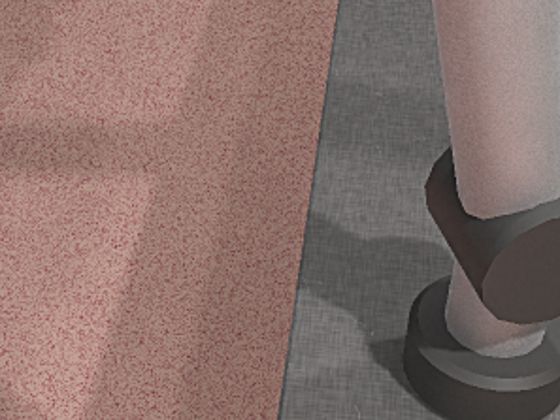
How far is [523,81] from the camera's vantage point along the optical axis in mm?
418

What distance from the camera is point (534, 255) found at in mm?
465

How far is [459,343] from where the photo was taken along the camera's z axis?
527 mm

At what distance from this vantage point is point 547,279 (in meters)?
0.48

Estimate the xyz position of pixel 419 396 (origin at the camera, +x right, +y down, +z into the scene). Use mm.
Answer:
(68, 91, 541)

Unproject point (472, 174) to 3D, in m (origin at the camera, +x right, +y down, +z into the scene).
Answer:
(0.078, -0.014, 0.459)

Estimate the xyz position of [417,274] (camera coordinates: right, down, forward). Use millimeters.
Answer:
(75, 35, 615)

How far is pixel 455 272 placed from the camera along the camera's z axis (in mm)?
517

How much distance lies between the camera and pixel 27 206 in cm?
179.1

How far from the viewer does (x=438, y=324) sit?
0.54 m

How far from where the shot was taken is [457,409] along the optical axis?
1.724 ft

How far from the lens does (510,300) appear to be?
479mm

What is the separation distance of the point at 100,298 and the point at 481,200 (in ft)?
4.01
